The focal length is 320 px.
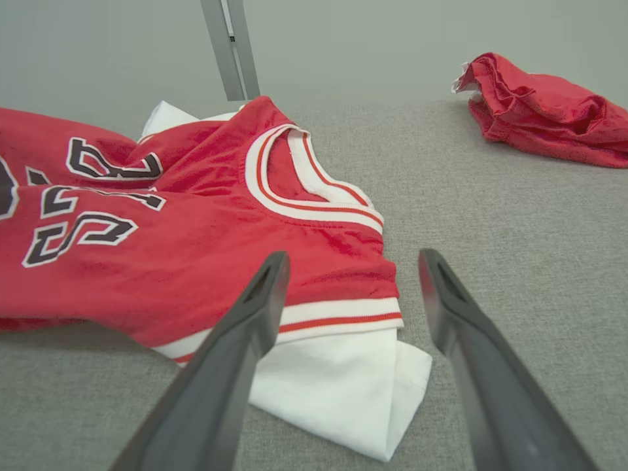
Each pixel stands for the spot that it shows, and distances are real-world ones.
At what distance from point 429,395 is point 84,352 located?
0.180 metres

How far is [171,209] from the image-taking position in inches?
8.15

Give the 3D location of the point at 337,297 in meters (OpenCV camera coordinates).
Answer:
(0.012, 0.032, 0.165)

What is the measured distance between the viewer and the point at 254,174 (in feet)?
0.863

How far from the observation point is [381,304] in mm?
168

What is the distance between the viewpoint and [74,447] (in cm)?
15.2

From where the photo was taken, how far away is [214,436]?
0.060 meters

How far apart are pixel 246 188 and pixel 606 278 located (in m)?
0.247

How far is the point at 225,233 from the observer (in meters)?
0.200

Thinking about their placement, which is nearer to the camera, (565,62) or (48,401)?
(48,401)

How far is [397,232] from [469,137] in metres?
0.161

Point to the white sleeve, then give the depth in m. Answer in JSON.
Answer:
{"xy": [341, 386], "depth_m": 0.147}

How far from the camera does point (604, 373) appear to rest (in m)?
0.142

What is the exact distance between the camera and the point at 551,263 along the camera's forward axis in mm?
187

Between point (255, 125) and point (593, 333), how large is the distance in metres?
0.288

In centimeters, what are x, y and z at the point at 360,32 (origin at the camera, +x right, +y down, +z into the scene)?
(9.4, -41.8, 65.0)

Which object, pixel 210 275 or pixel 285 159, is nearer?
pixel 210 275
